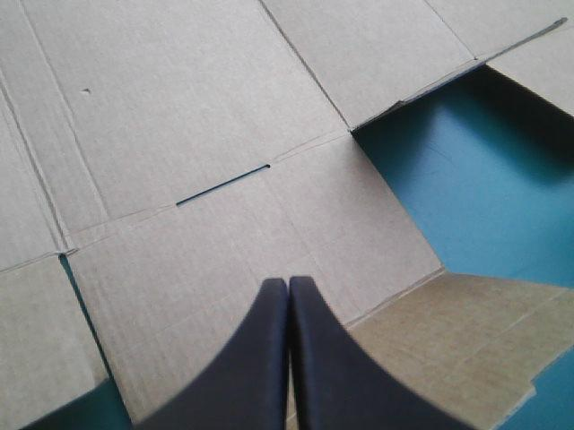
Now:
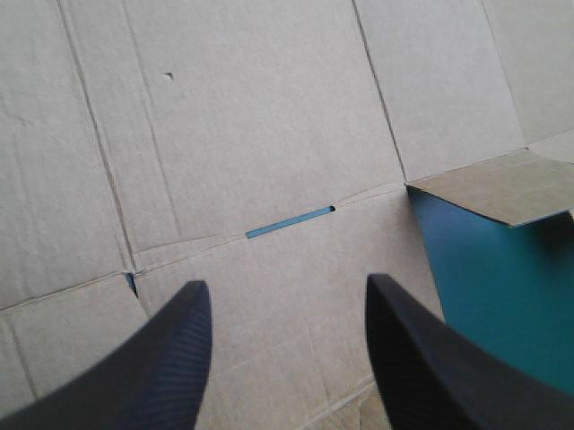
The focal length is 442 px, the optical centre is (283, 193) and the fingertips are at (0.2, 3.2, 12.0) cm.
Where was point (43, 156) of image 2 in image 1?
out of view
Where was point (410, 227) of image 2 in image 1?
[363, 167]
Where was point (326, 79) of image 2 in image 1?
[240, 60]
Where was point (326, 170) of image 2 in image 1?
[253, 134]
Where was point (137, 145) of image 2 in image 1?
[62, 149]
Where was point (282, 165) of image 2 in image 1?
[206, 138]
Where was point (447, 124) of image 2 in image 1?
[378, 63]
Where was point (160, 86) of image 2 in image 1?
[79, 100]
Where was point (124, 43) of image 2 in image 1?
[45, 76]
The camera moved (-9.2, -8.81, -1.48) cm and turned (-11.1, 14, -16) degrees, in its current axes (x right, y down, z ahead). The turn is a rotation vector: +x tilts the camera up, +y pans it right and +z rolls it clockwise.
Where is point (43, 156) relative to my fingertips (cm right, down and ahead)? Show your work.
In image 1: out of view, so can't triangulate
Estimated depth ≈ 20.1 cm
Right of the camera = (x - centre x) * depth / focal length = (43 - 283) * 20.1 / 442 = -10.9 cm
Down from the camera = (y - centre y) * depth / focal length = (156 - 193) * 20.1 / 442 = -1.7 cm
From the fingertips = (right, down, depth) - fingertips = (-10.9, -1.7, 20.1) - (0.2, 3.2, 12.0) = (-11.1, -4.9, 8.1) cm
Is that point where the fingertips would close? no
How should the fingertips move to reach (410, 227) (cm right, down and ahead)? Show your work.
In image 1: (363, 167)
Lens distortion: small
Without the rotation = (363, 167) rotated by (11.1, -14, 16) degrees = (272, 89)
Disparity in x = 272 - 410 = -138 px
Pixels from centre = 272 - 283 = -11 px
Depth = (focal length * move right - pixels from centre * move ahead) / disparity = (442 * (-9.2) - (-11) * (-1.48)) / (-138) = (-4066.4 - 16.28) / (-138) = -4082.68 / (-138) = 29.6 cm
Right of the camera = (x - centre x) * depth / focal length = (410 - 283) * 29.6 / 442 = 8.5 cm
Down from the camera = (y - centre y) * depth / focal length = (227 - 193) * 29.6 / 442 = 2.3 cm
From the fingertips = (right, down, depth) - fingertips = (8.5, 2.3, 29.6) - (0.2, 3.2, 12.0) = (8.3, -0.9, 17.6) cm
Is that point where the fingertips would close? no
